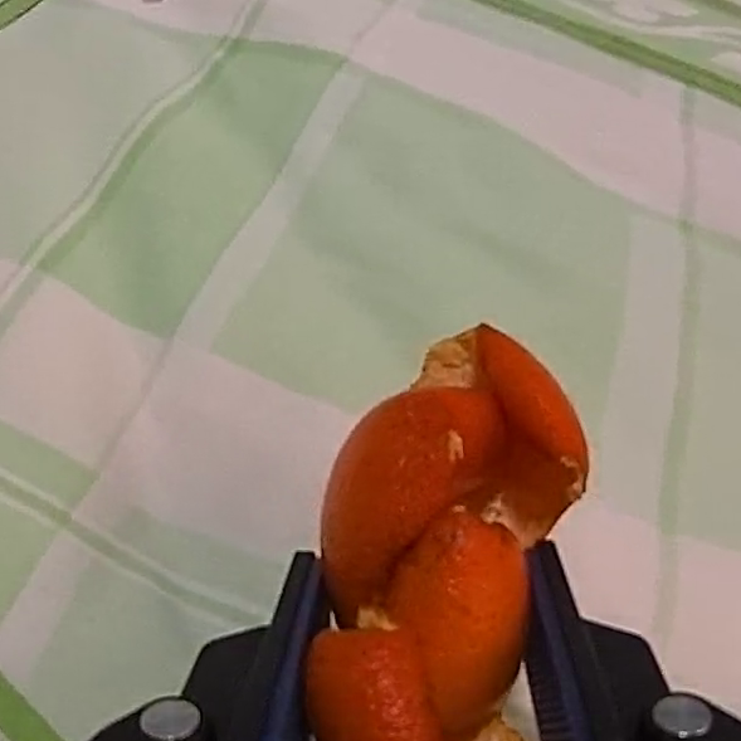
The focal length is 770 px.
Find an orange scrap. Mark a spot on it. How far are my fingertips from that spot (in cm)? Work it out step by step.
Where the fingertips would meet: pixel (417, 583), depth ≈ 13.1 cm
Orange scrap: pixel (458, 472), depth ≈ 10.5 cm
Forward = object depth - fingertip depth = 10.5 - 13.1 = -2.6 cm
Right of the fingertips ≈ 0.6 cm
Down from the fingertips ≈ -2.2 cm
Distance = sqrt(forward^2 + right^2 + down^2) = sqrt((-2.6)^2 + 0.6^2 + (-2.2)^2) = 3.5 cm
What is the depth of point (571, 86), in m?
0.276
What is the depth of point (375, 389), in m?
0.182
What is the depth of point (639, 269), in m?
0.226
